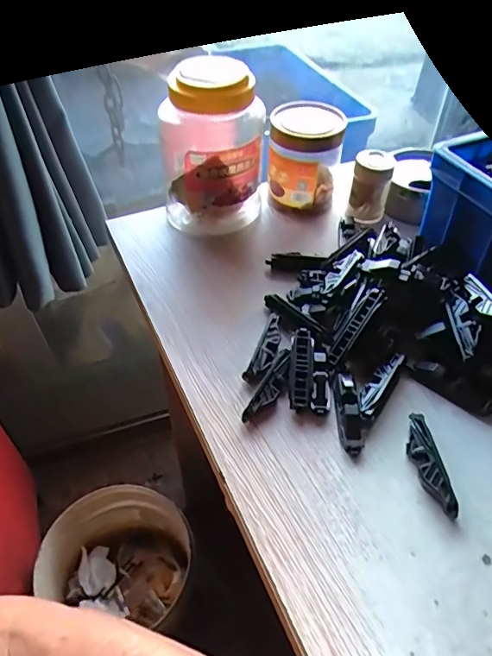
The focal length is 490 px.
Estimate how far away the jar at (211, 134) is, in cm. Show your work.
Edges: (208, 54), (208, 235)
Physical span ≈ 20.5 cm
Span in pixels = 235 - 54 = 181 px
Distance = focal length × physical span / span in pixels = 490 × 20.5 / 181 = 55.5 cm
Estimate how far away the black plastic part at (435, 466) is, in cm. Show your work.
Edges: (410, 414), (454, 520)
Physical span ≈ 8.7 cm
Span in pixels = √((454 - 410)² + (520 - 414)²) = 115 px
Distance = focal length × physical span / span in pixels = 490 × 8.7 / 115 = 37.1 cm
